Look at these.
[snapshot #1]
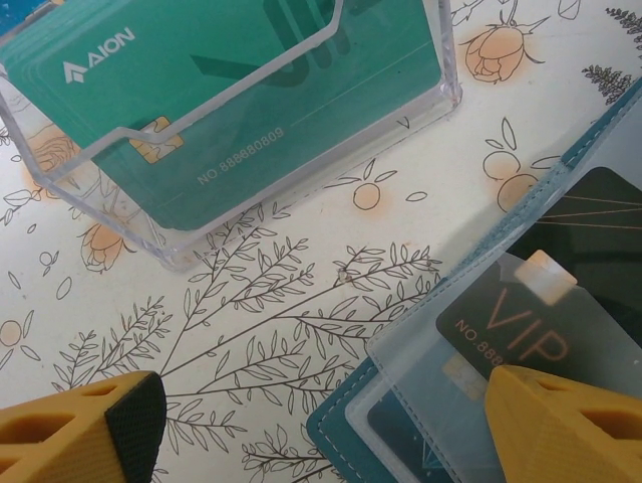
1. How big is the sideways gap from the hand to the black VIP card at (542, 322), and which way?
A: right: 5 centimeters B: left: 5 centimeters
A: right: 5 centimeters
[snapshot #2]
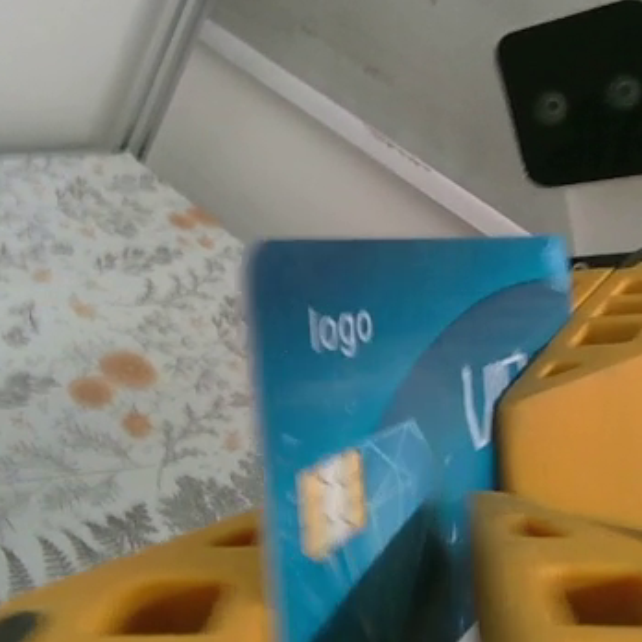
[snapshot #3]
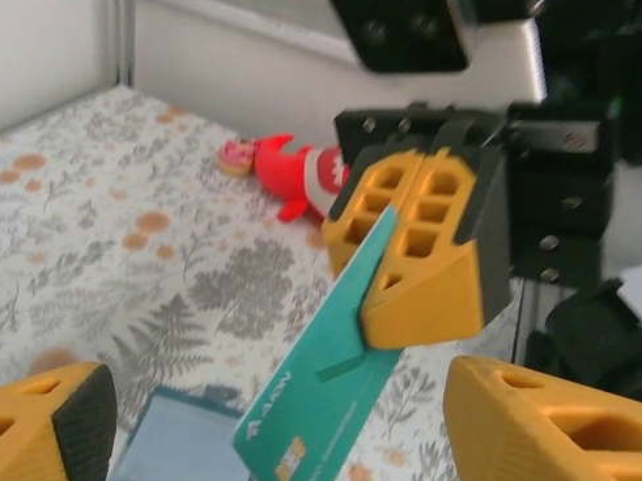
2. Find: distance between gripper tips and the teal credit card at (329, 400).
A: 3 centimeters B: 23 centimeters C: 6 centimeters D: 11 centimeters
C: 6 centimeters
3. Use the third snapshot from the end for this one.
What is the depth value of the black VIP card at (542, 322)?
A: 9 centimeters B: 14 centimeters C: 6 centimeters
A: 9 centimeters
